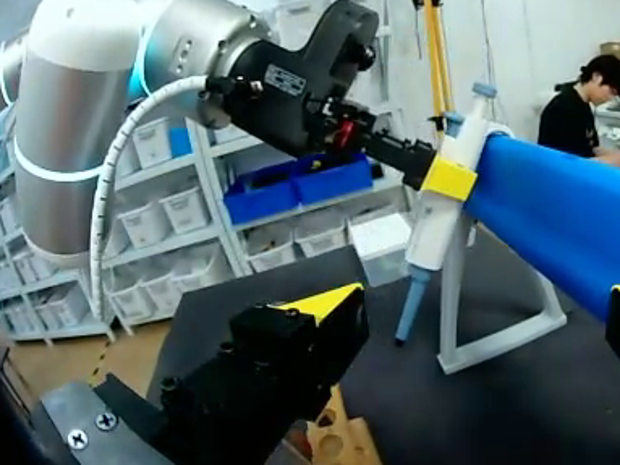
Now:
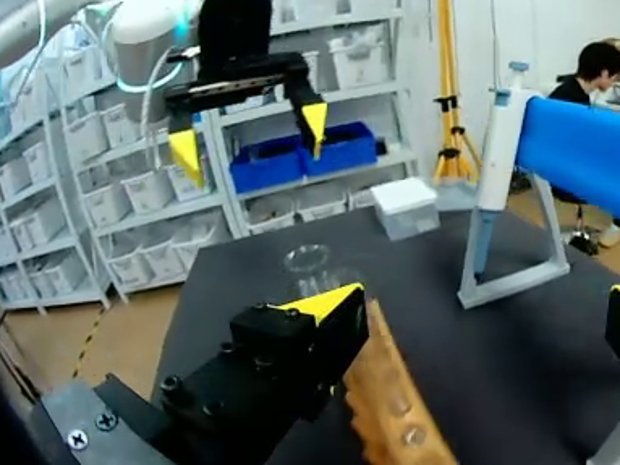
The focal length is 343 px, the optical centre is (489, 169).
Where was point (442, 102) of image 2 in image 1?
[436, 121]
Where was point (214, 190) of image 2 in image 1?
[210, 222]
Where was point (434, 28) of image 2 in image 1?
[423, 44]
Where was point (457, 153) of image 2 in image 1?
hidden
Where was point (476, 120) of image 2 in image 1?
hidden
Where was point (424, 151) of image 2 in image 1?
hidden
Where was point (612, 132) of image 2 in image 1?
[598, 204]
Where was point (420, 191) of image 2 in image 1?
[399, 232]
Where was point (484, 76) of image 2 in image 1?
hidden
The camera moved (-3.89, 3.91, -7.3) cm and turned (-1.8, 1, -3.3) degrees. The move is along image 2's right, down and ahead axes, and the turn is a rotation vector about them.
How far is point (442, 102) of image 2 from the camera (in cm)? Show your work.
Match in image 1: (436, 121)
Lens distortion: small
Corrected for the turn = (436, 121) rotated by (1.8, -1, 3.3) degrees = (433, 107)
Parallax in x = 433 - 442 = -9 px, too small to triangulate
Depth by eye ~ 181.8 cm
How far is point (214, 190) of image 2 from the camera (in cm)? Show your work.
Match in image 1: (210, 222)
Lens distortion: too large to triangulate
Depth by eye ~ 150.7 cm
